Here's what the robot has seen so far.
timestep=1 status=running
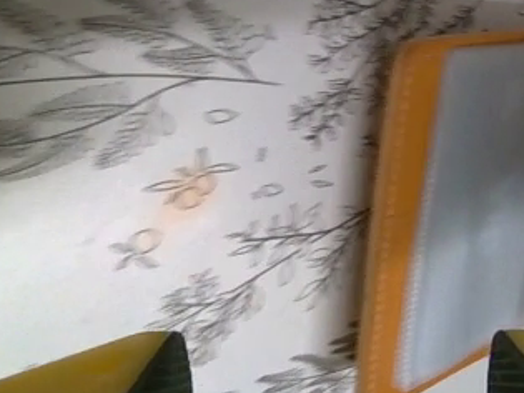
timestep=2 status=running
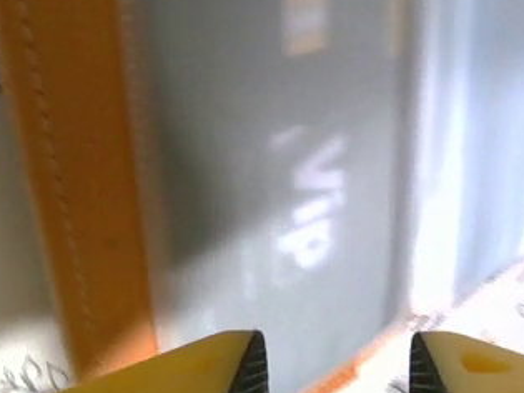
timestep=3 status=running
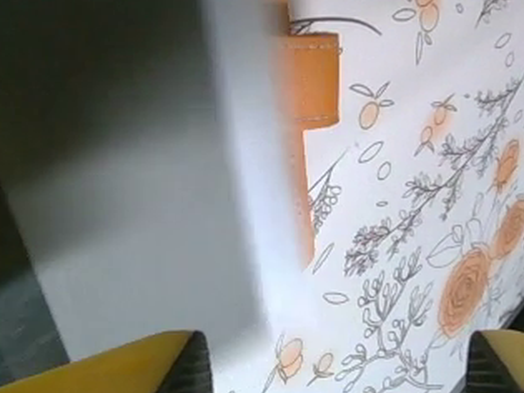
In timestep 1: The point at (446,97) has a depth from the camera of 149 mm.
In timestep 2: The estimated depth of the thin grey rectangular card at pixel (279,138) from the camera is 107 mm.
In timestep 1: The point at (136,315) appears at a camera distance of 148 mm.
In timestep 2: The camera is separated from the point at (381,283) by 139 mm.
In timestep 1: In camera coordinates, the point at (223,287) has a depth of 156 mm.
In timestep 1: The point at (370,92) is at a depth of 155 mm.
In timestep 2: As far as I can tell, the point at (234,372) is 80 mm from the camera.
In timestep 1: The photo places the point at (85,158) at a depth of 127 mm.
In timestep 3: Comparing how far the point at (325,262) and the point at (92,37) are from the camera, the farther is the point at (325,262).
